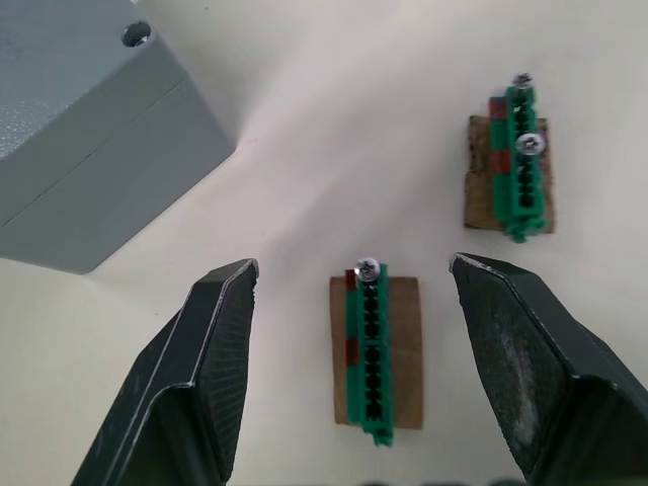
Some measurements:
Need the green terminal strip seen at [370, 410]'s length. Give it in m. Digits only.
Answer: 0.042
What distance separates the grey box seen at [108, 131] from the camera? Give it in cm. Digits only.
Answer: 10.5
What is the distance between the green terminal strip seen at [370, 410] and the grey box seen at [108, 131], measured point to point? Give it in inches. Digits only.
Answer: 4.1
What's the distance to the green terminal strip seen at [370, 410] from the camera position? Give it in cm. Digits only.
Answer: 10.9
